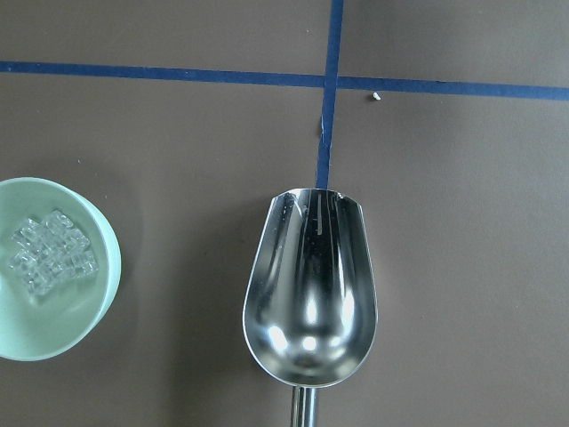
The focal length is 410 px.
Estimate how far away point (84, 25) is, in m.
0.365
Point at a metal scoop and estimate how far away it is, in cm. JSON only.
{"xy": [308, 310], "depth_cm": 30.4}
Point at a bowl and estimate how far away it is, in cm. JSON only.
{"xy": [40, 328], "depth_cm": 34.2}
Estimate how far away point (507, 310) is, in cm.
32.8
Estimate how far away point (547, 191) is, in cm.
32.7
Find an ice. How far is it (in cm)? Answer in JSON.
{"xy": [54, 255], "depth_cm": 35.3}
